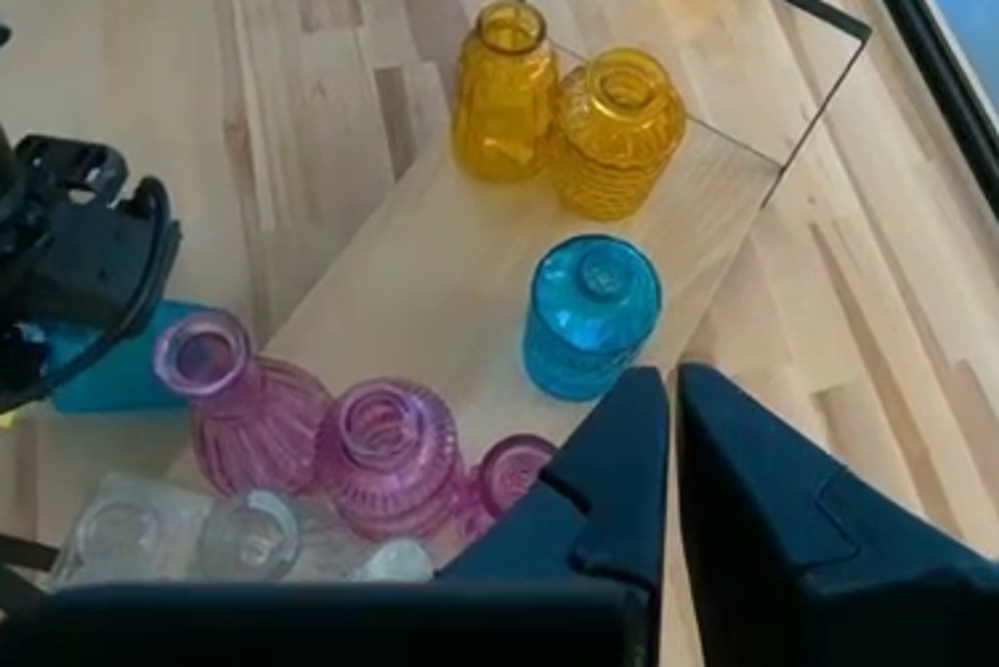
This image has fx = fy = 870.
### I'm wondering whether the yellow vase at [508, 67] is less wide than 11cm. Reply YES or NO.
YES

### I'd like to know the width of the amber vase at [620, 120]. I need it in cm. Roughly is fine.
7cm

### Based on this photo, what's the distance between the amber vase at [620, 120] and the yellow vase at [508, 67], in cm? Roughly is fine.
6cm

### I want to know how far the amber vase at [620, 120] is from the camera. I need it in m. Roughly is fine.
0.45m

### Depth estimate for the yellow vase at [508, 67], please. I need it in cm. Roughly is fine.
45cm

